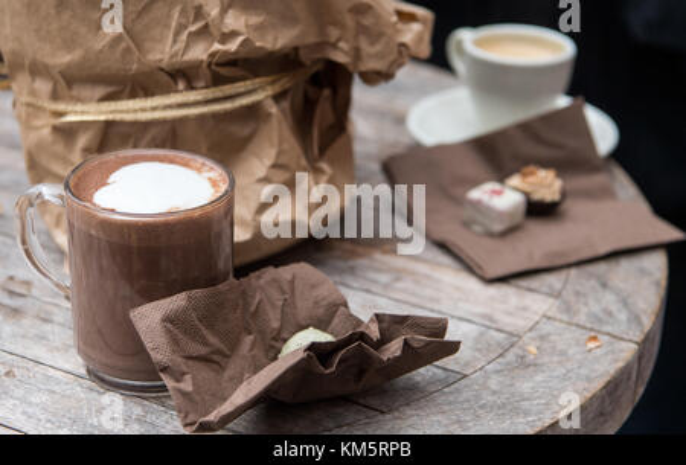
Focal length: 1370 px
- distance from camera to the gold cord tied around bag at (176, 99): 74.4cm
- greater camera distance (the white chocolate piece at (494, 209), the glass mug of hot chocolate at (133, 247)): The white chocolate piece
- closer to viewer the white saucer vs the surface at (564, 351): The surface at (564, 351)
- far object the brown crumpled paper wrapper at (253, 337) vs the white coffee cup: The white coffee cup
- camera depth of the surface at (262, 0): 73.2cm
